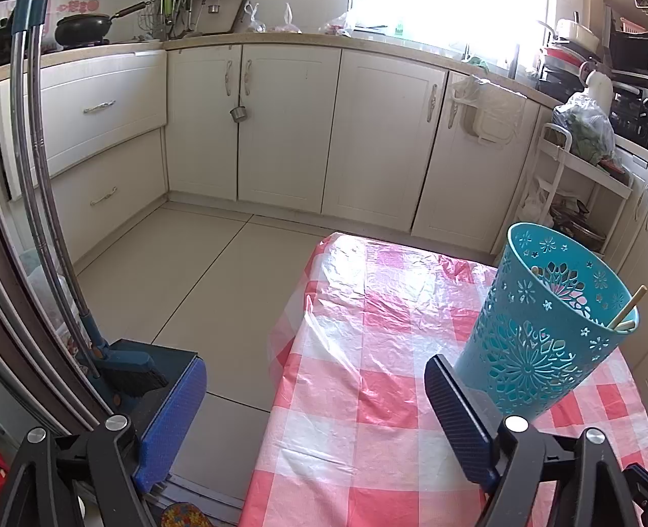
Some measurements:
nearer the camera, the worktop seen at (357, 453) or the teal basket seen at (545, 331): The teal basket
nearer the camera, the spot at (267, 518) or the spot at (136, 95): The spot at (267, 518)
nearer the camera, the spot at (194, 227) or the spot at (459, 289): The spot at (459, 289)
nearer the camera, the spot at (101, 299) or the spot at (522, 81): The spot at (101, 299)
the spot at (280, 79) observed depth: 987mm
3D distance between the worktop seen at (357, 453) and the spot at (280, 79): 1137mm
